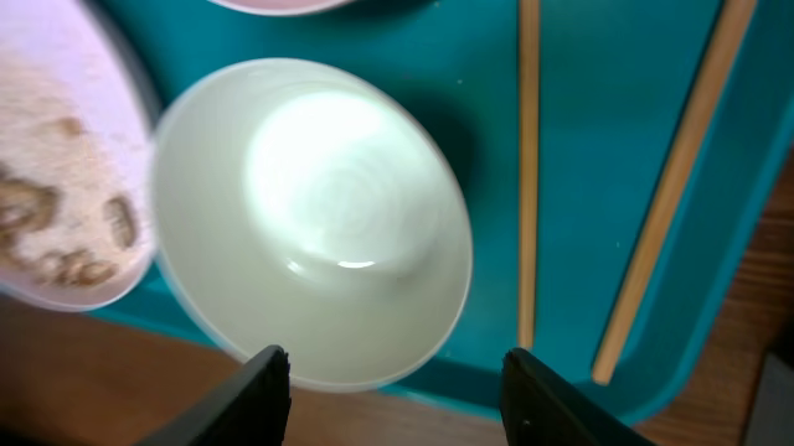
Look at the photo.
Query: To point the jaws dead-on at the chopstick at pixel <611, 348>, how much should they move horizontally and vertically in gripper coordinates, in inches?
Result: Right by 3.5 inches / down by 1.8 inches
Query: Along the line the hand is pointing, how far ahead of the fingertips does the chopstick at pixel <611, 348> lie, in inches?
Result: About 2.3 inches
